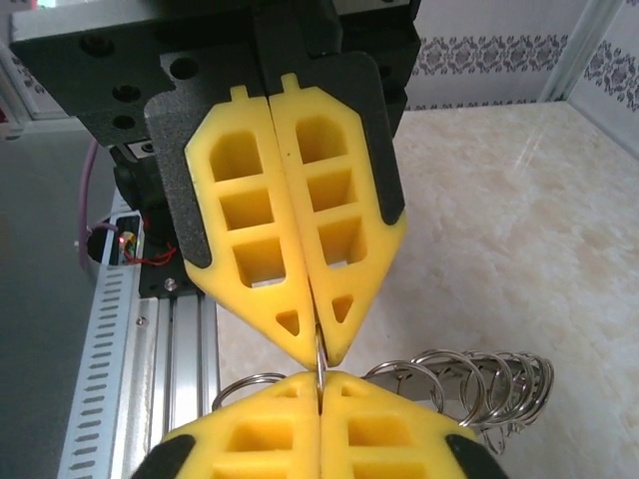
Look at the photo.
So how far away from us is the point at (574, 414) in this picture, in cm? Approximately 36.8 cm.
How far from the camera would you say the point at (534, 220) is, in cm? Approximately 54.6 cm.
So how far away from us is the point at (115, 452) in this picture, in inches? Approximately 12.8 in.
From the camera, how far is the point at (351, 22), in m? Approximately 0.111 m.
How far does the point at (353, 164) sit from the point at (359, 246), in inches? Approximately 0.8 in.
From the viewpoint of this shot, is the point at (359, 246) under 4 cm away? No.
